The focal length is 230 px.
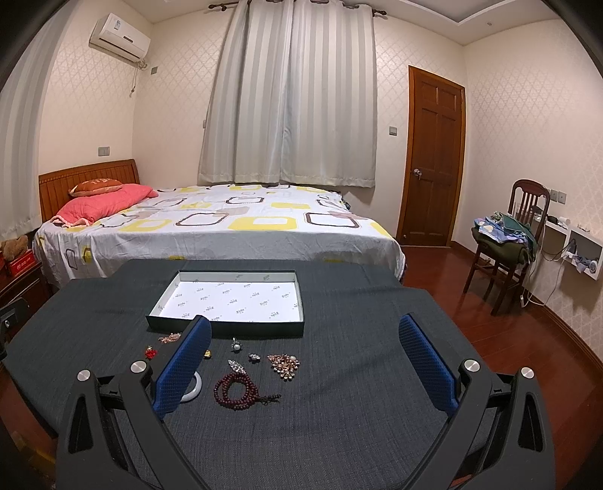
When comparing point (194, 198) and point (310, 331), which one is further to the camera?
point (194, 198)

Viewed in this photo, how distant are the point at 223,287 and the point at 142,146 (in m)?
2.313

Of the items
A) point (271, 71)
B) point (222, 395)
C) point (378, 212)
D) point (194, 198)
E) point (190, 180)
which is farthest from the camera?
point (378, 212)

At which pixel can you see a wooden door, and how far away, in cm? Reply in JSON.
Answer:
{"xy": [433, 158], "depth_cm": 208.2}

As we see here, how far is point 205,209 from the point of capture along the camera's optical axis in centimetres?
113.7

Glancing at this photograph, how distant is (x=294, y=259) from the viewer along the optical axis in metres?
0.801

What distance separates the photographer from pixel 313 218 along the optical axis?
975 mm

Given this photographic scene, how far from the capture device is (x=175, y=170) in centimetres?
197.3

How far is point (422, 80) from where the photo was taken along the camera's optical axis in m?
1.734

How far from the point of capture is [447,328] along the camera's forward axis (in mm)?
435

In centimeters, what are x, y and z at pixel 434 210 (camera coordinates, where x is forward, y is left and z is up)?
(231.3, -147.5, 48.4)

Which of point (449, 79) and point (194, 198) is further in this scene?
point (449, 79)

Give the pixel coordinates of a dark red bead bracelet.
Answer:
[236, 390]

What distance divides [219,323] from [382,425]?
1.074ft

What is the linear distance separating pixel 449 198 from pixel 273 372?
2.734 meters

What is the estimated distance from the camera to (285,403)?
28.4 centimetres

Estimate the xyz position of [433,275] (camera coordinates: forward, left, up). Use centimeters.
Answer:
(182.7, -114.0, -19.8)

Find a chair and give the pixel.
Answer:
(534, 188)

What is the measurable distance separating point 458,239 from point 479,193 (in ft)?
2.178

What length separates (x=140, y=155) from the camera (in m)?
1.850
